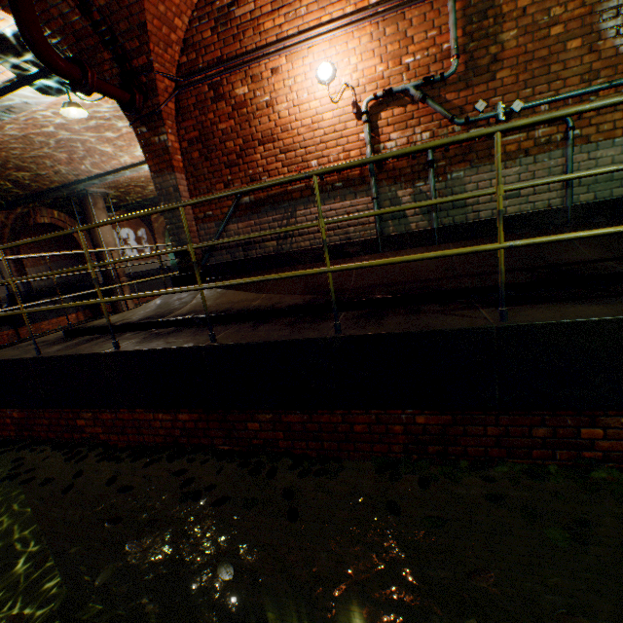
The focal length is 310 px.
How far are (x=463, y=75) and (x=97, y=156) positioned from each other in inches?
443

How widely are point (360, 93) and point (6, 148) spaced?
10.7 m

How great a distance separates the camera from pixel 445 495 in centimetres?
279

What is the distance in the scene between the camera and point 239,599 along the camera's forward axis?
3967mm

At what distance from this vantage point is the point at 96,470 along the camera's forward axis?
409cm

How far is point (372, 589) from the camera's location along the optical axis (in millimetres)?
3312

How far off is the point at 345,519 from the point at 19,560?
9.19m

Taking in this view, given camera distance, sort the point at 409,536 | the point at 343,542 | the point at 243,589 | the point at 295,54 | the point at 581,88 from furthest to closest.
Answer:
the point at 295,54
the point at 243,589
the point at 581,88
the point at 343,542
the point at 409,536

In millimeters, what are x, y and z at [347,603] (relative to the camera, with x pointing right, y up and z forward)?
(395, -3245, 3467)

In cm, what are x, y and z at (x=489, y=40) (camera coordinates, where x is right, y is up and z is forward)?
(207, 315, 362)

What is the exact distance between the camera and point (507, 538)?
273cm

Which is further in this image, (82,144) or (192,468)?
(82,144)

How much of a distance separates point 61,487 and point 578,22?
8.61 m

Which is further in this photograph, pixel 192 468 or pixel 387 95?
pixel 387 95

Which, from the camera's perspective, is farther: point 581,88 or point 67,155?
point 67,155

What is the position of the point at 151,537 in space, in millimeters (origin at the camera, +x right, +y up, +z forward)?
(-2131, -3011, 4145)

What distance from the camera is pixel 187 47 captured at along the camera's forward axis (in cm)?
456

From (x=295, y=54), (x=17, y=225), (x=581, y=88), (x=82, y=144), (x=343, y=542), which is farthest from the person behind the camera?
(x=17, y=225)

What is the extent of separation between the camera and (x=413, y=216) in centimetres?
432

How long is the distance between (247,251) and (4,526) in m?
10.6

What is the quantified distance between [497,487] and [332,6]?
18.6 ft

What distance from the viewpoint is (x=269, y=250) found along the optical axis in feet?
16.5

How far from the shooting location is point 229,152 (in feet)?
15.7
